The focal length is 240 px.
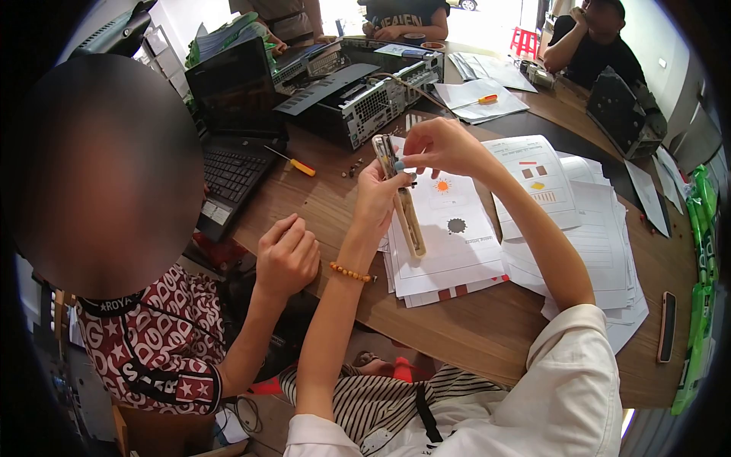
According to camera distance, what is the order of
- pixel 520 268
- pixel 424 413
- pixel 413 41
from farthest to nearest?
pixel 413 41 → pixel 424 413 → pixel 520 268

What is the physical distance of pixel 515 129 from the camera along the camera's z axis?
419 mm

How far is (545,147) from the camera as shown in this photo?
32.4 centimetres

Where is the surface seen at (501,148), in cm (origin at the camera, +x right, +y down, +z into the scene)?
(23.0, -15.1, 36.6)

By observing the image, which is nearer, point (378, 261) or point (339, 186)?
point (378, 261)

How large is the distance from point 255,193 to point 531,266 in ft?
1.634

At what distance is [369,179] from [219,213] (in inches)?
12.49

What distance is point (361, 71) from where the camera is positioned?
1.444 ft

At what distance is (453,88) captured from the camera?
19.25 inches

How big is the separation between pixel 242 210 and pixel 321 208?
0.169 meters

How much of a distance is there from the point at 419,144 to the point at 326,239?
0.633ft

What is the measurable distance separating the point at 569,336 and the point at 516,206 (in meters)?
0.155

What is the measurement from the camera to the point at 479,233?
315 millimetres

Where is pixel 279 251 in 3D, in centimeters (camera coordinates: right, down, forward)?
(-11.8, 2.4, 27.2)

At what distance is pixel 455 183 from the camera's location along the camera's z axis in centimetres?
35.6

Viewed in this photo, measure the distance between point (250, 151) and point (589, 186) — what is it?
69.0 cm

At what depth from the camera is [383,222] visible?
0.926 ft

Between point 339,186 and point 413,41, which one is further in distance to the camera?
point 413,41

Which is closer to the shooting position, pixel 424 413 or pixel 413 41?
pixel 424 413

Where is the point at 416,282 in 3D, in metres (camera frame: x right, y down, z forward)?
(0.053, 0.066, 0.294)

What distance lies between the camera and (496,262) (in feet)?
0.934

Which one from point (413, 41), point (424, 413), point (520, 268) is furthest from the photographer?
point (413, 41)

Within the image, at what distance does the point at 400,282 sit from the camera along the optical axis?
0.979ft
